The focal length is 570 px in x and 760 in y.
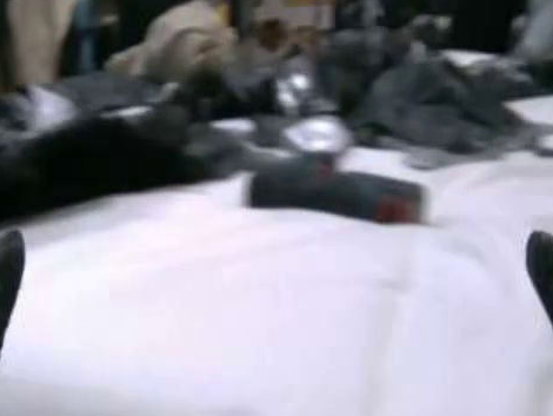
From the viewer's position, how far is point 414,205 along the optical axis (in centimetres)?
49.9

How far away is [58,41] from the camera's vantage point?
7.308ft

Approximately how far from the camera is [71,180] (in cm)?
51.1

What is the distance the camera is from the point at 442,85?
862mm

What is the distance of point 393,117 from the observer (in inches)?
31.52

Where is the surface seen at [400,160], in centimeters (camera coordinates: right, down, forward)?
(14.0, -3.9, 67.6)

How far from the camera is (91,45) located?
2.414 meters

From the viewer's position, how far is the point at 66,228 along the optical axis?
0.461 metres

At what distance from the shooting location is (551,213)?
1.597ft

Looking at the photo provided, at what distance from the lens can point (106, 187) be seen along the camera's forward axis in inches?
21.14

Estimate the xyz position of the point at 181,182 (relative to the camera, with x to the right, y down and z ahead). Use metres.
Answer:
(-0.097, -0.019, 0.586)
